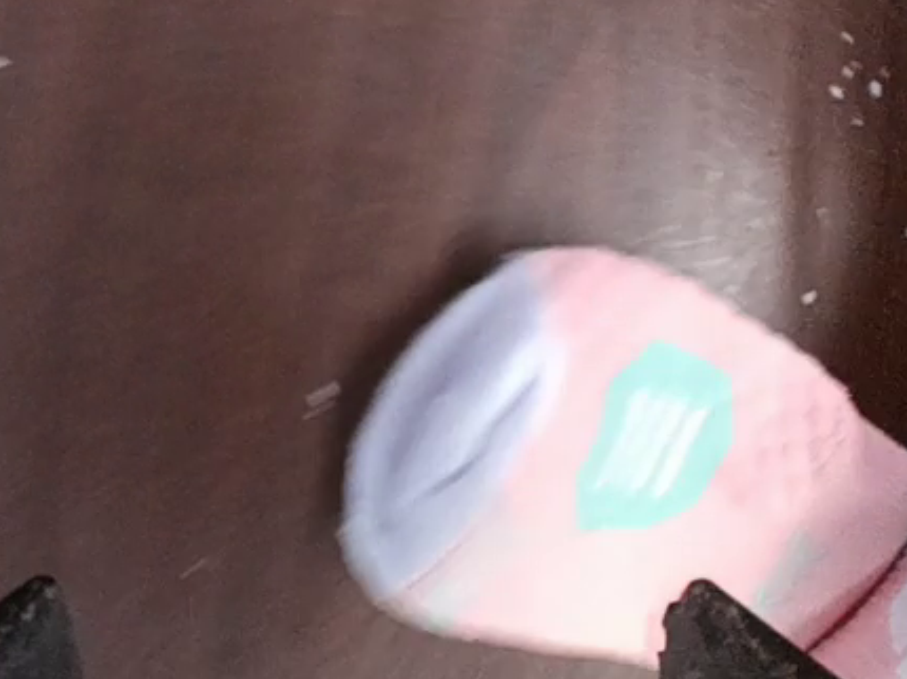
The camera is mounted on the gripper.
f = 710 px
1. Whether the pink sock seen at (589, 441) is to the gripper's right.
yes
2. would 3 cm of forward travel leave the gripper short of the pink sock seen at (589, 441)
yes
